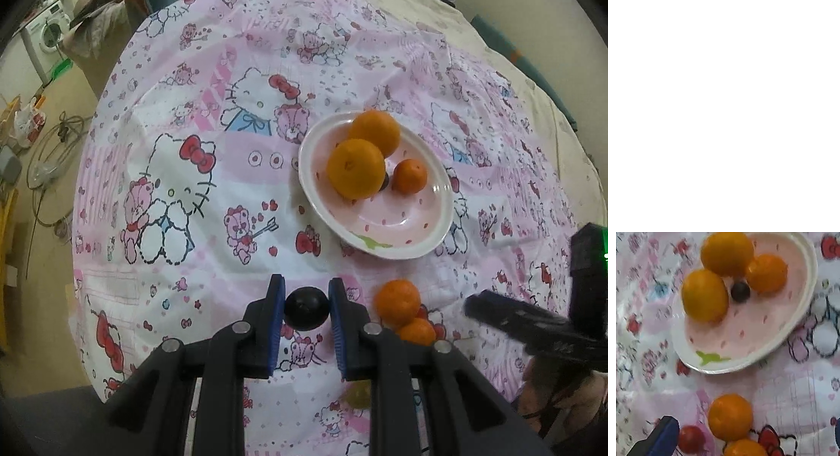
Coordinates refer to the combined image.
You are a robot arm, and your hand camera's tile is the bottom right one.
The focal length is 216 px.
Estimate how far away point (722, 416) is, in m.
0.18
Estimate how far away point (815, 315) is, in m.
0.19
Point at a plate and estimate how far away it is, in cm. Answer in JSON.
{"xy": [793, 323], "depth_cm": 17.5}
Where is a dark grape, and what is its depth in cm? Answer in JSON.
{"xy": [739, 291], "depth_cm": 23.7}
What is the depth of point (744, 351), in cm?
21.9
